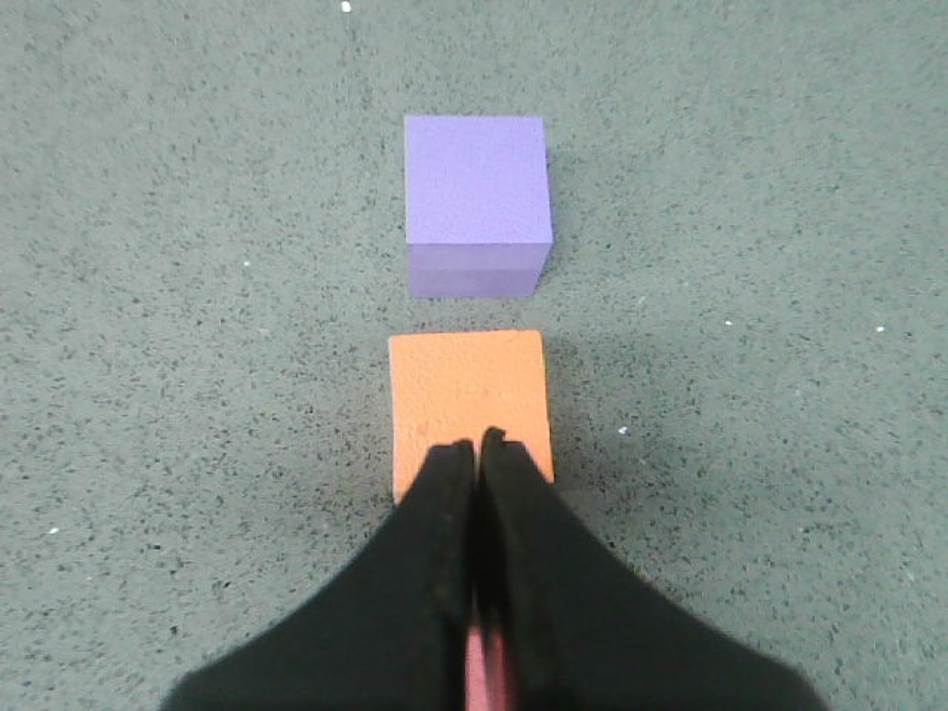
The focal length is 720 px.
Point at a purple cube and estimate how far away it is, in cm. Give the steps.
Location: (476, 169)
Opposite edges: (479, 117), (479, 295)
Apparent size = 295 - 117 = 178 px
Physical size ≈ 8.1 cm
Depth = focal length × physical size / apparent size = 720 × 8.1 / 178 = 32.8 cm
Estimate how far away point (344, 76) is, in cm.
39.0
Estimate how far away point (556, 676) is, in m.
0.061
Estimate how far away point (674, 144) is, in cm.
39.0
